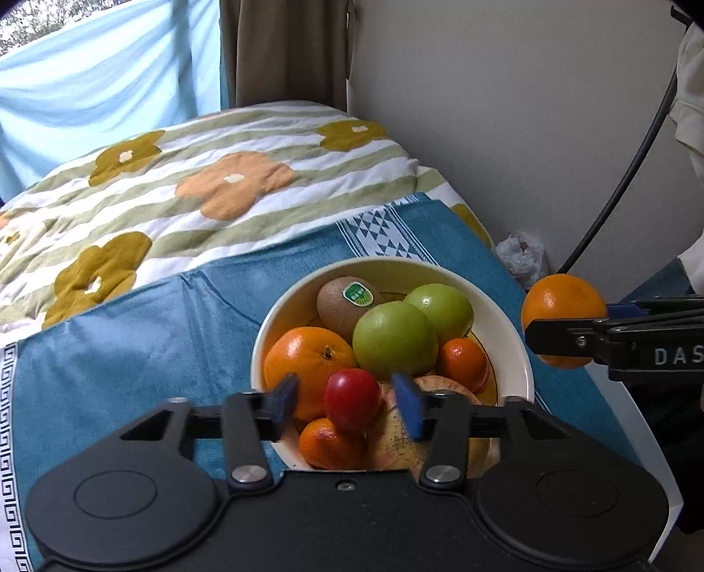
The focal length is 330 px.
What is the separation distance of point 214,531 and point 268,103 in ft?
4.384

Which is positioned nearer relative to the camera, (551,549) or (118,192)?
(551,549)

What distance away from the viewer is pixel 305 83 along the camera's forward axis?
3.831 feet

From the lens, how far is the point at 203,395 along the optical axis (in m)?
0.222

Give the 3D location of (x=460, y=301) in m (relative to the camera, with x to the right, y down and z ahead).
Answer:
(0.082, -0.003, 0.227)

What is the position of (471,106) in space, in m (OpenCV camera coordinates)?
(0.351, -0.560, 0.754)

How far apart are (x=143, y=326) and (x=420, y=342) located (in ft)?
0.765

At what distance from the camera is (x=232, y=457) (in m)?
0.068

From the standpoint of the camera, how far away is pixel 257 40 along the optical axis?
0.915 metres

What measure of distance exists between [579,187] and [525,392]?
2.130 feet

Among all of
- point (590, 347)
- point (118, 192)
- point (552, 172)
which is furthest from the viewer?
point (118, 192)

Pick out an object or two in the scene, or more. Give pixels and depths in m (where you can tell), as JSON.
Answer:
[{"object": "small white table", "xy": [638, 422]}, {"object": "kiwi", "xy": [347, 303], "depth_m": 0.233}, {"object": "black cable", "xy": [627, 177]}, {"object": "plastic bag", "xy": [521, 258], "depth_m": 0.755}, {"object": "wall", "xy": [506, 110], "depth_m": 0.665}, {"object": "cream bowl", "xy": [514, 348], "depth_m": 0.233}]

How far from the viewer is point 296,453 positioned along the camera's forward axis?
0.176 meters

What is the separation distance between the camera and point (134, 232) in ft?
1.926

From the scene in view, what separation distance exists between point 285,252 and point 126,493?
0.291m

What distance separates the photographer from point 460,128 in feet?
2.714

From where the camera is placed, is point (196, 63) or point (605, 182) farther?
point (196, 63)

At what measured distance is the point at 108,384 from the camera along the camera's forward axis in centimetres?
21.6
